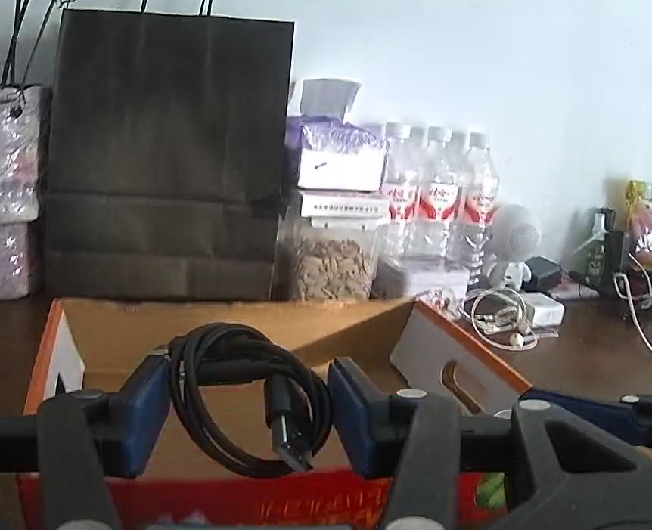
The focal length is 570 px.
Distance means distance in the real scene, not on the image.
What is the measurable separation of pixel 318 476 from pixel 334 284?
0.39m

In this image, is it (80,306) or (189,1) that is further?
(189,1)

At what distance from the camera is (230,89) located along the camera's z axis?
1.855ft

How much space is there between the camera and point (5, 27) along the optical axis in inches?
21.27

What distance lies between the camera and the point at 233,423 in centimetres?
42.1

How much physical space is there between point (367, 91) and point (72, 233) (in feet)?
1.34

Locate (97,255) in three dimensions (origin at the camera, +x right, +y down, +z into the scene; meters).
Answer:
(-0.246, -0.009, 0.576)

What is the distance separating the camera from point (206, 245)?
0.60 meters

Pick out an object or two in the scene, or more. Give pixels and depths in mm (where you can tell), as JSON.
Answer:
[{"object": "coiled black USB cable", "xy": [224, 354]}, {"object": "open cardboard box", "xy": [224, 312]}, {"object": "black paper bag", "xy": [169, 149], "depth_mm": 570}, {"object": "seed jar", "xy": [330, 259], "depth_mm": 639}]

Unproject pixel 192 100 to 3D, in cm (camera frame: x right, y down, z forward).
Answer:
(-13.8, -17.3, 56.2)

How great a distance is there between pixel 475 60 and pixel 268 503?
66.6 cm

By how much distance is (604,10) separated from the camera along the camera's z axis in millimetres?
774

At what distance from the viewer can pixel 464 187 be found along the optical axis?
2.456 ft

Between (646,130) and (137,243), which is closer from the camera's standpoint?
(137,243)

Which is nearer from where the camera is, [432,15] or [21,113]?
[21,113]

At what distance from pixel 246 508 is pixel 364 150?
1.378 ft

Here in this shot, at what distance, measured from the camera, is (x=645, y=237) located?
87.2 centimetres

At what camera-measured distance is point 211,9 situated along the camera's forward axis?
626 millimetres
